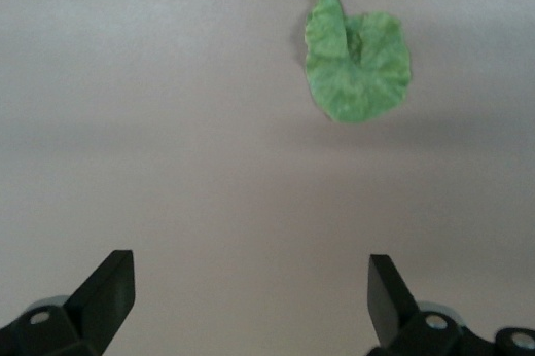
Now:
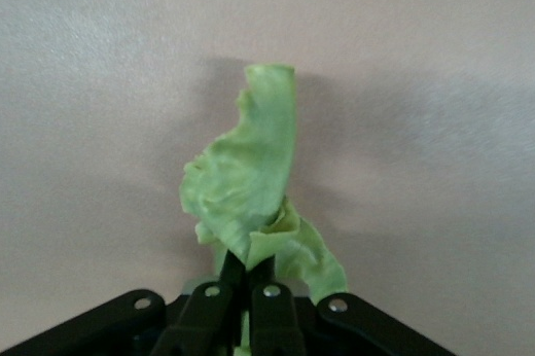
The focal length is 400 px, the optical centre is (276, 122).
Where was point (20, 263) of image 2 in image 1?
[266, 73]
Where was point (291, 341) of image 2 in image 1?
on the gripper
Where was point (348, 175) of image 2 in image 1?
[405, 0]
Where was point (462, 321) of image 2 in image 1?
[471, 60]
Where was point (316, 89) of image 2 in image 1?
out of view
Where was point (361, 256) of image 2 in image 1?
[418, 37]
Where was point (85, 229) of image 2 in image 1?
[293, 50]
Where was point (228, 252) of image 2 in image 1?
on the gripper
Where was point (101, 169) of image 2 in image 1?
[295, 21]
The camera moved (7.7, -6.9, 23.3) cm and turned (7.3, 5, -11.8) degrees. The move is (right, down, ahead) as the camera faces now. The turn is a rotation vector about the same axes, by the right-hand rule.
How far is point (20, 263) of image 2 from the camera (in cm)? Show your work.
Match in image 1: (266, 73)
Lens distortion: small
With the camera's turn undone = (266, 73) rotated by (-7.3, -5, 11.8) degrees = (236, 119)
Shift in x = 236 - 20 = 216 px
Pixels from centre = 236 - 276 = -40 px
Depth = (focal length * move right - pixels from centre * move ahead) / shift = (400 * 7.7 - (-40) * 23.3) / 216 = (3080 - (-932)) / 216 = 4012 / 216 = 18.6 cm
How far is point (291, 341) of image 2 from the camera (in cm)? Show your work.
Match in image 1: it moves with the camera, so can't triangulate
Depth by eye ~ 9.2 cm
